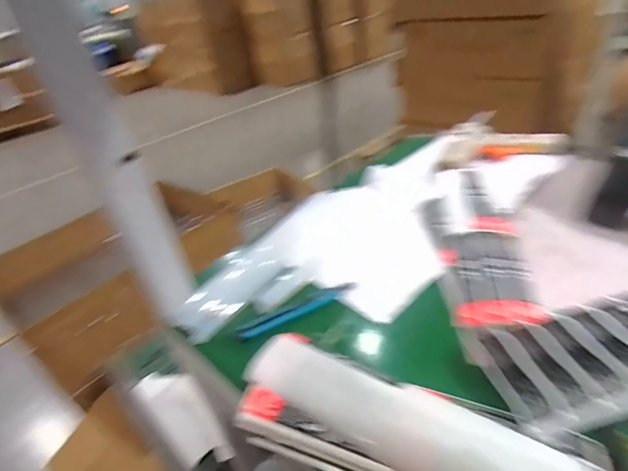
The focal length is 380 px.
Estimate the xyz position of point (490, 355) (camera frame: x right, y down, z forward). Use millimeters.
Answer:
(147, 100, 321)

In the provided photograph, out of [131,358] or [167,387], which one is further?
[131,358]

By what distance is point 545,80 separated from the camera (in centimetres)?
176.6

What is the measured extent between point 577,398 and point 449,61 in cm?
195.6

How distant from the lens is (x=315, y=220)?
0.543 m

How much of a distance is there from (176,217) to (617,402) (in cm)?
145.5

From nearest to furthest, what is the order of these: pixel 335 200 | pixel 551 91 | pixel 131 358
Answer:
pixel 335 200 < pixel 131 358 < pixel 551 91

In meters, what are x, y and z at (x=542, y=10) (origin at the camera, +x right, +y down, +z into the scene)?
(0.957, -0.943, 1.613)

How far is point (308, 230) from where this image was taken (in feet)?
1.732

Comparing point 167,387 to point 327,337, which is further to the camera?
point 167,387

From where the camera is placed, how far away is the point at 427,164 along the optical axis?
2.080ft

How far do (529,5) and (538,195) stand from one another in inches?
61.86

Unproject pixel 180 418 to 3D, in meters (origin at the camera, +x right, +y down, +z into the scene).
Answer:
(-0.289, 0.398, 0.836)

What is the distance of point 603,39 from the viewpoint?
1.628m

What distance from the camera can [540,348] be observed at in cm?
31.3

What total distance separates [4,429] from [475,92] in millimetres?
2354

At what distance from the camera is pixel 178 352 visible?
0.976m

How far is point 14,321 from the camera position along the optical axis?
1.475 meters

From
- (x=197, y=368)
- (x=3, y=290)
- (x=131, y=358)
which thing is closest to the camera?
(x=197, y=368)

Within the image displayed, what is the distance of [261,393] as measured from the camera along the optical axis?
0.330 metres

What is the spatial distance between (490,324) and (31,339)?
1.096 m

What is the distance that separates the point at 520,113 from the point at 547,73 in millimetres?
190

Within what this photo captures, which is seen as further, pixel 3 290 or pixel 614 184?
pixel 3 290
